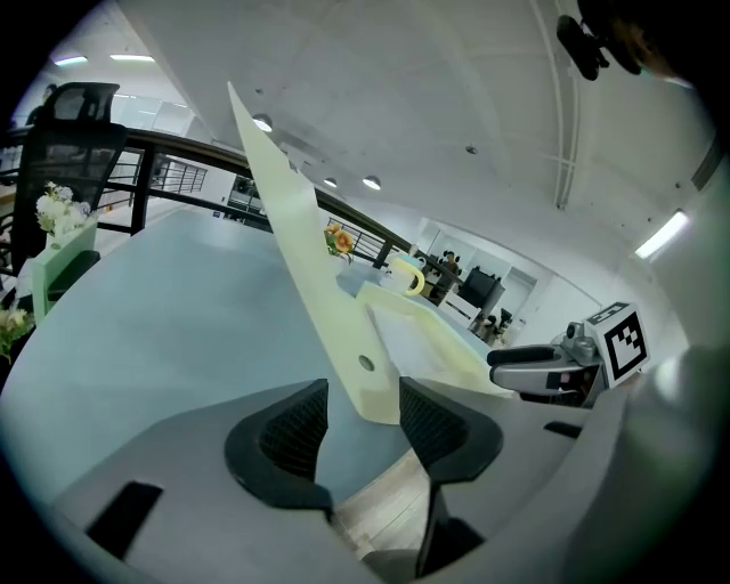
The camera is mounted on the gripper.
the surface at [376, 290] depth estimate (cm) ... 43
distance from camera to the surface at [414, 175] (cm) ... 424
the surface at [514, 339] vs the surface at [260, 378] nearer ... surface at [260, 378]
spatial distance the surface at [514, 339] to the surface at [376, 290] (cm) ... 392
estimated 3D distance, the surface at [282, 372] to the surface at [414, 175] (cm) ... 557
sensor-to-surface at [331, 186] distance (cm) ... 620
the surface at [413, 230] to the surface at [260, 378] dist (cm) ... 520
